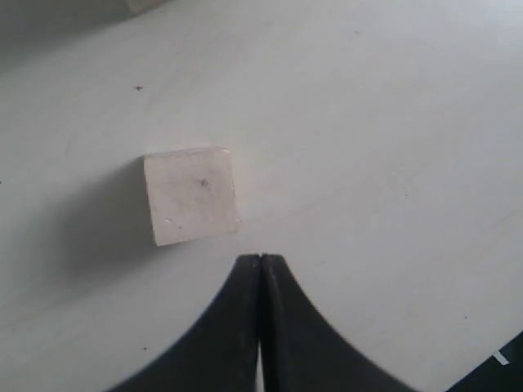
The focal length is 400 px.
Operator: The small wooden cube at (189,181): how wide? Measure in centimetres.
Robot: approximately 3.8 cm
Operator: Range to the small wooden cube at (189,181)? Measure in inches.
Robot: approximately 7.1 in
